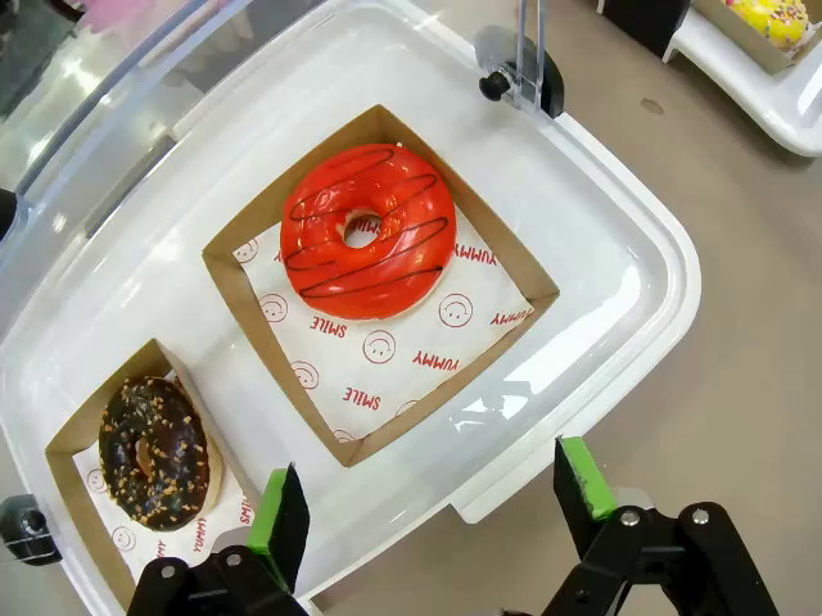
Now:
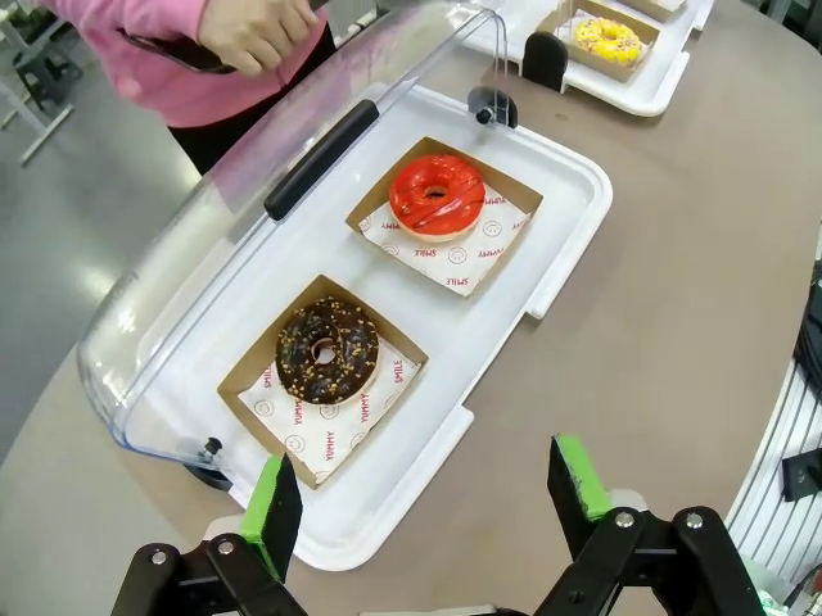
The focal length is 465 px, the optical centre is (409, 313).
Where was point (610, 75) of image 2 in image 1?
[753, 55]
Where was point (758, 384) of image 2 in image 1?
out of view
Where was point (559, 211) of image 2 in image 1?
[589, 307]
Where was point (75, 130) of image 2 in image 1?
out of view
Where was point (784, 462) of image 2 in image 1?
out of view
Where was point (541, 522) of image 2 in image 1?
out of view
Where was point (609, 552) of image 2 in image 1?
on the gripper
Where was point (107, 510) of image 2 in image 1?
out of view
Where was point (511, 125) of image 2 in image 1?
[548, 109]
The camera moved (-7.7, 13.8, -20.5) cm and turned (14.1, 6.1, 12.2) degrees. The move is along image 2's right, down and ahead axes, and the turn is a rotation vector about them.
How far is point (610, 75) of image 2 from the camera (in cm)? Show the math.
Match in image 1: (753, 55)
Lens distortion: too large to triangulate
Depth ≈ 49.2 cm
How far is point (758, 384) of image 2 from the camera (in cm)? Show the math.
Match in image 1: out of view, so can't triangulate
Depth ≈ 36.0 cm
